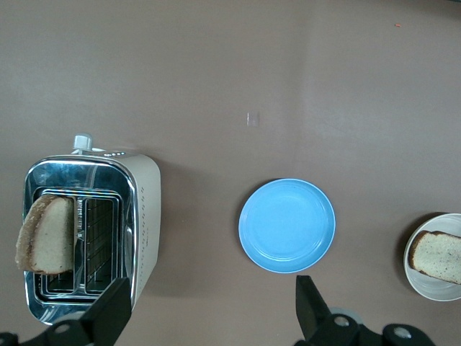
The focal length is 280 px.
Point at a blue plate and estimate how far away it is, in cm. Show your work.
Position in the image: (287, 225)
Edges: (238, 226), (335, 226)
Apparent span = 335 − 238 = 97 px
Real span ≈ 19.9 cm
Depth = focal length × real span / apparent span = 280 × 19.9 / 97 = 57.4 cm
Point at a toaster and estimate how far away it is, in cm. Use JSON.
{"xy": [136, 223], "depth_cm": 39.0}
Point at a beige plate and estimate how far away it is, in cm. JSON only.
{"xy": [426, 285], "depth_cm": 61.1}
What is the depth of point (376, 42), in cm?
55.0
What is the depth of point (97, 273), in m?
0.413
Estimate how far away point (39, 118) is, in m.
0.531
